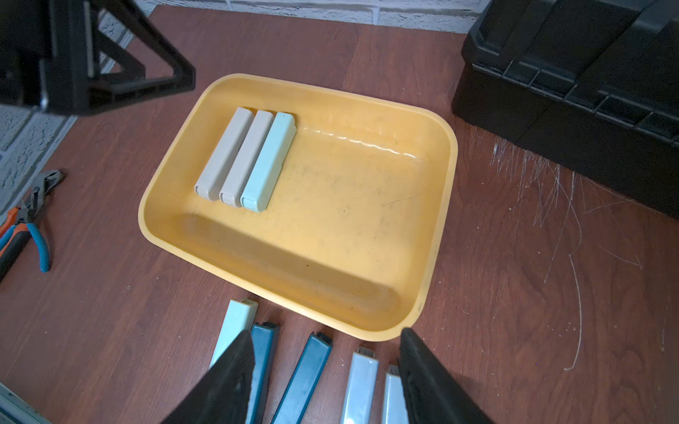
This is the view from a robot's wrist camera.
Query: how wide the shallow yellow plastic tub is?
A. 253 millimeters
B. 129 millimeters
Result: A
Query: How far does the shallow yellow plastic tub lie from the point of view of this shot?
A. 162 millimeters
B. 313 millimeters
Result: B
